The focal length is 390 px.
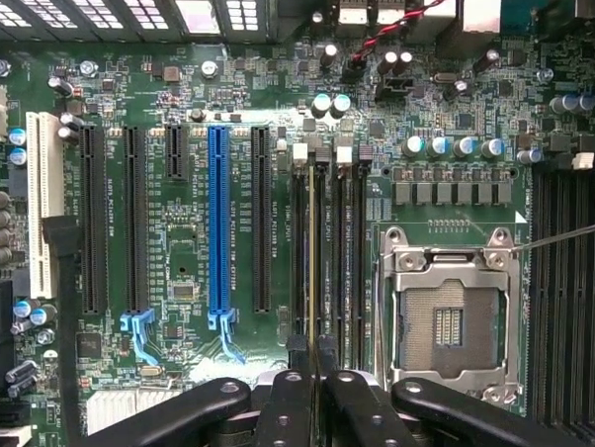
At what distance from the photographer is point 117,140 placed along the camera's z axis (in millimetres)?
191

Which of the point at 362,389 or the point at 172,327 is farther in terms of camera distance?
the point at 172,327

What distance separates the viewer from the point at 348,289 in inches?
7.75

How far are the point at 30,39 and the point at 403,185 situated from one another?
0.195m

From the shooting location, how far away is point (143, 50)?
0.625 feet

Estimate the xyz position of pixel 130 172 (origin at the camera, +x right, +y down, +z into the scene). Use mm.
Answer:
(-80, -24, 186)

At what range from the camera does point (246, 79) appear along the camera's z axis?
19.4 centimetres

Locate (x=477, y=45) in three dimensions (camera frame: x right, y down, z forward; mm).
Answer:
(85, -83, 183)

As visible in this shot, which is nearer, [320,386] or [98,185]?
[320,386]

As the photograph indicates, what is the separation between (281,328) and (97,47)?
167 mm

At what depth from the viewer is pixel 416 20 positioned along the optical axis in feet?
0.573

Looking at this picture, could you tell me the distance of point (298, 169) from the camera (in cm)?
18.5

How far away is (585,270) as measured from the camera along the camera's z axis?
20.4cm

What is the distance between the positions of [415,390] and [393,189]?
11.5 centimetres

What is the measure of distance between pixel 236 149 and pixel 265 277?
0.213ft

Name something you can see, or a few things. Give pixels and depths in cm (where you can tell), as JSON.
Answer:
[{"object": "open socket", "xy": [452, 317], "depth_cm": 20.0}, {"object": "ram", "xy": [311, 264]}, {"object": "green motherboard", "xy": [185, 283], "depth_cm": 19.4}]

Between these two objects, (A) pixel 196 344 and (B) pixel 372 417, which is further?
(A) pixel 196 344

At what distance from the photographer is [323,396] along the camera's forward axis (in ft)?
0.362
